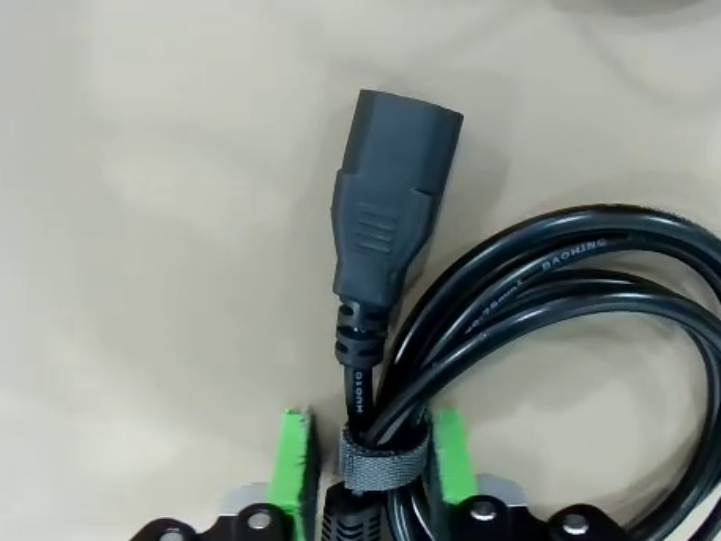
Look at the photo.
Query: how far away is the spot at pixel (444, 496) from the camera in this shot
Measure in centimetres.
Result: 11.4 centimetres
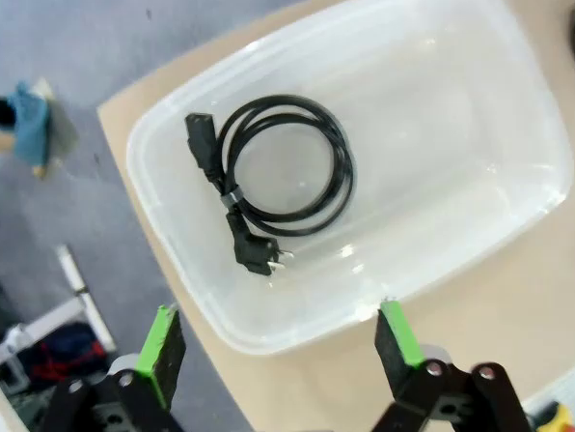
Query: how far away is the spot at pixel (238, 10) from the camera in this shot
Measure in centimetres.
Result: 115.7 centimetres
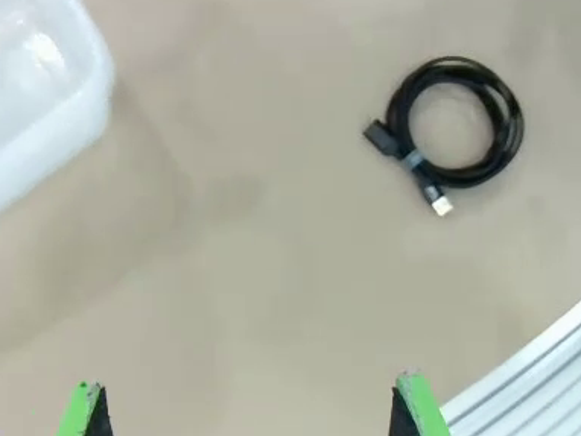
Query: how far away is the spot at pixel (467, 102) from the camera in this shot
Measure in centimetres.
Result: 49.7 centimetres
